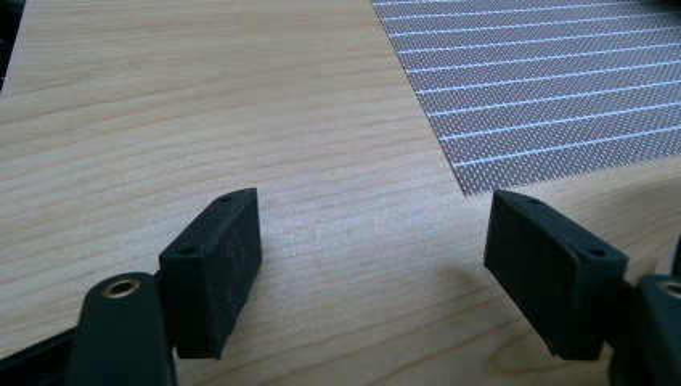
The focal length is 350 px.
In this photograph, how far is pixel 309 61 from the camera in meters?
0.152

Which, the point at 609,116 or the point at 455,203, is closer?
the point at 455,203

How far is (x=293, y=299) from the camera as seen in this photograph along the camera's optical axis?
0.101 meters

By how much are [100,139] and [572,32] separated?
0.740 ft

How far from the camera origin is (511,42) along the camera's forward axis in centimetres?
17.3

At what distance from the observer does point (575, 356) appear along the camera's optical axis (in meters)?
0.065

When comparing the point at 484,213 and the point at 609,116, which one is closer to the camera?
the point at 484,213

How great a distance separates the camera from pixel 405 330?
9.9cm

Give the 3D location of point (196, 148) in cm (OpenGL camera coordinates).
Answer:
(-5.1, 1.6, -12.3)

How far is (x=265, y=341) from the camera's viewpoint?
9.4 centimetres

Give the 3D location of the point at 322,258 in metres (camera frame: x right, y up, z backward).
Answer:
(-0.006, -0.020, -0.108)

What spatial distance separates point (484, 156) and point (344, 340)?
0.086 m

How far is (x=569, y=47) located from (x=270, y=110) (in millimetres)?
155

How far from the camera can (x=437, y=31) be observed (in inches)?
6.75

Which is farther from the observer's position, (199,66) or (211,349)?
(199,66)

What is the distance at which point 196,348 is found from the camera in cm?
6.8

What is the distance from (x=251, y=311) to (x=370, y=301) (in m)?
0.034

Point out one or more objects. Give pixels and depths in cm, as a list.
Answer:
- striped mat [545,73]: 16.3 cm
